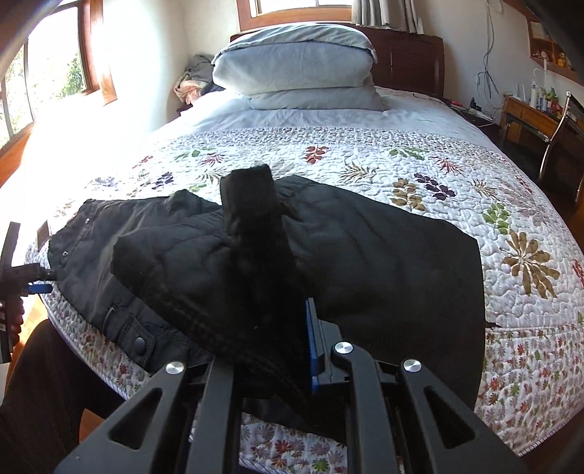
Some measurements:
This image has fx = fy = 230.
Determine whether the spot at pixel (408, 185) is positioned farther from the camera than the spot at pixel (199, 89). Write 1 for yes and 0 for no.
=> 0
what depth is the spot at pixel (470, 213) at
I need it in inches.
=> 10.9
Estimate how far the spot at pixel (408, 185) lies from the spot at pixel (470, 213) in the physical scene. I need it in inches.
=> 4.8
Is the spot at pixel (171, 268) more than 2 inches from where the picture was taken? Write 1 for yes and 0 for no.
=> 1
What distance is there between the spot at pixel (298, 158) and the spot at pixel (134, 268), in inches?
=> 18.6
